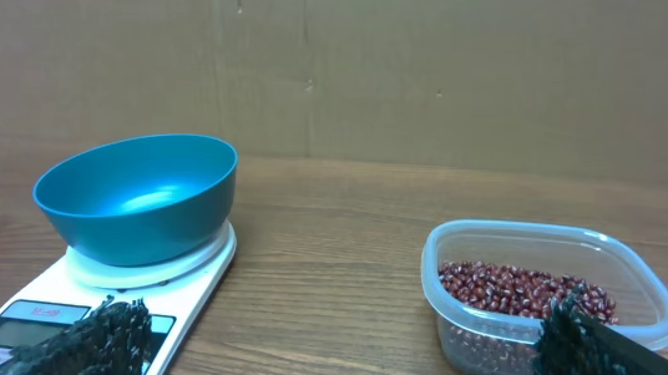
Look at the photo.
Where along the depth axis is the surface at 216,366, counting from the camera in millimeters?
From the look of it, the surface at 216,366 is 302 mm from the camera.
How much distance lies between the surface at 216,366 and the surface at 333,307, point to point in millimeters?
The actual distance between the surface at 216,366 and the surface at 333,307 is close to 104 mm.
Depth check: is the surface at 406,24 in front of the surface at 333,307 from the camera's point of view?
no
